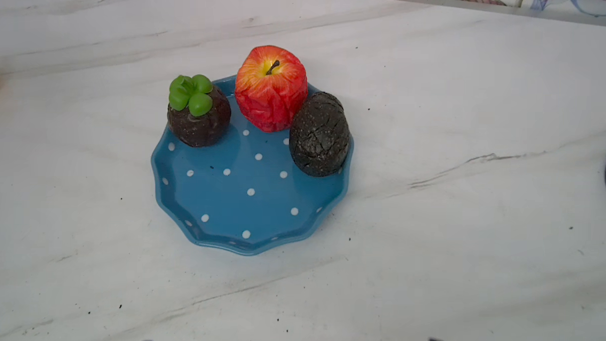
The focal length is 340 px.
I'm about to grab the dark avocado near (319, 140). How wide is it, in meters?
0.053

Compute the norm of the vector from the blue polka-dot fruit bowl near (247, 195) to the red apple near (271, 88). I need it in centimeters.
9.6

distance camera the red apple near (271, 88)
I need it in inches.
11.9

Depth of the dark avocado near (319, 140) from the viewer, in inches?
11.3

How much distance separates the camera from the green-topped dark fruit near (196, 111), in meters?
0.309

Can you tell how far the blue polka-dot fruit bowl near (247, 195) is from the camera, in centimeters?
32.4

